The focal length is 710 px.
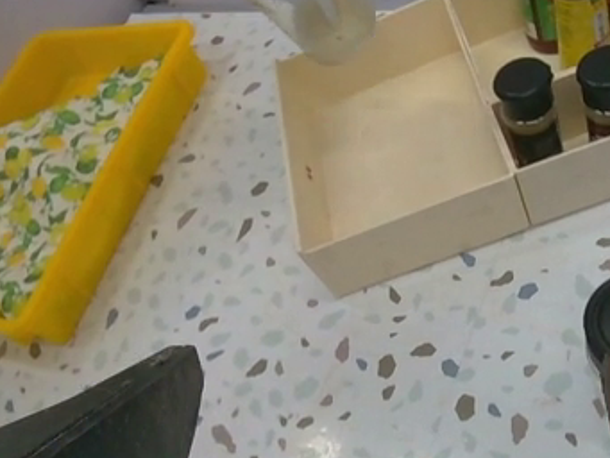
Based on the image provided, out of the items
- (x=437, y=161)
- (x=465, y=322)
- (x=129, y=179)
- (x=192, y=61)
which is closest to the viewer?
(x=465, y=322)

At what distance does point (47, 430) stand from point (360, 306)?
1.546 feet

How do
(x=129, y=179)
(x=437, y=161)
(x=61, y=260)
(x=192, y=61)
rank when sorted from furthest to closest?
(x=192, y=61) > (x=129, y=179) > (x=61, y=260) > (x=437, y=161)

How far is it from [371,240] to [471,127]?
16.5cm

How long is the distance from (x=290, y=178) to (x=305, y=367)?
0.15m

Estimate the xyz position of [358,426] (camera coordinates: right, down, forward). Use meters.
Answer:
(0.039, 0.144, 0.505)

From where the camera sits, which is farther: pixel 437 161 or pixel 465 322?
pixel 437 161

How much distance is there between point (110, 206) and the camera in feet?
2.33

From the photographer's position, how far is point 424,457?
471 mm

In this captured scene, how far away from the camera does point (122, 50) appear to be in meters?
0.86

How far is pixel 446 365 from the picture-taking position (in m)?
0.50

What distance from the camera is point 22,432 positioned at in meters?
0.10

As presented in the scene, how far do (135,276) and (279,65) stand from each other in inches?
9.50

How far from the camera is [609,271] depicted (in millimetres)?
486

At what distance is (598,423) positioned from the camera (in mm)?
431

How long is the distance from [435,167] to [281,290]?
169 millimetres

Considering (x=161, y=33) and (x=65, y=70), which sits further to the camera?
(x=65, y=70)

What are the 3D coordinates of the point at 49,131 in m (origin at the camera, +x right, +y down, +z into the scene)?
(-0.265, -0.100, 0.787)

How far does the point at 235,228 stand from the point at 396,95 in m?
0.20

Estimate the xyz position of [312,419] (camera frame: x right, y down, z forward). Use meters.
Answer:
(0.006, 0.144, 0.526)

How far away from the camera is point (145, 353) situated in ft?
2.09

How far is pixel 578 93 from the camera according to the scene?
0.52 m

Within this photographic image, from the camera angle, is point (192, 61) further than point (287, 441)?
Yes
